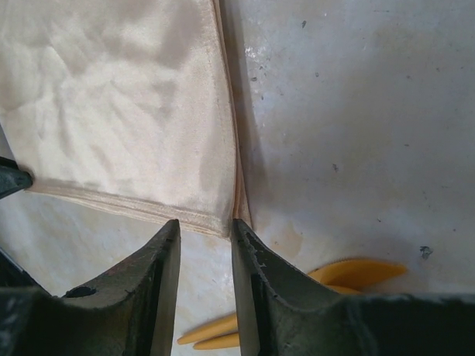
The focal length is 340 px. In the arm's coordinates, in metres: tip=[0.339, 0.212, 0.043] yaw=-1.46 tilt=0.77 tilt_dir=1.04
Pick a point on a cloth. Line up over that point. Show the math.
Cloth: at (101, 62)
Where the gripper would land: (235, 205)
Offset right in the image ≈ -0.095 m
Offset up in the image ≈ 0.061 m
Image right, in the arm's axes = (cos(yaw), sin(yaw)) = (cos(-1.46), sin(-1.46)) = (0.111, -0.994)
Image up, in the arm's axes = (-sin(yaw), cos(yaw)) = (0.994, 0.111)
Move = offset right × image right + offset up × image up = -0.095 × (0.111, -0.994) + 0.061 × (0.994, 0.111) = (0.050, 0.101) m
Goal = tip + move = (0.339, 0.212) + (0.050, 0.101) = (0.389, 0.313) m
Length of the move = √(0.050² + 0.101²) = 0.113 m
Lined up before the move (within 0.02 m)? 0.113 ≥ 0.02, so no
